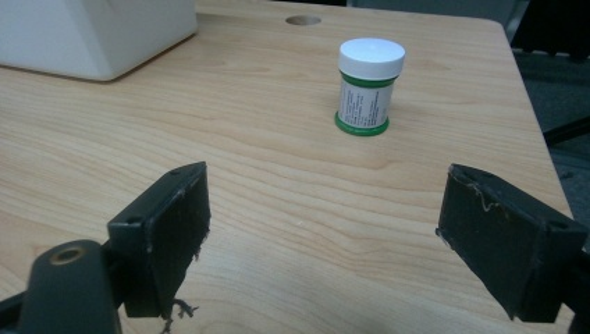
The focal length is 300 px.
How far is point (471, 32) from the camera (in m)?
0.364
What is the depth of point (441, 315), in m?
0.121
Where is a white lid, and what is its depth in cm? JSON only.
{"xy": [372, 56], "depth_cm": 18.2}
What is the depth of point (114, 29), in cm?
26.4
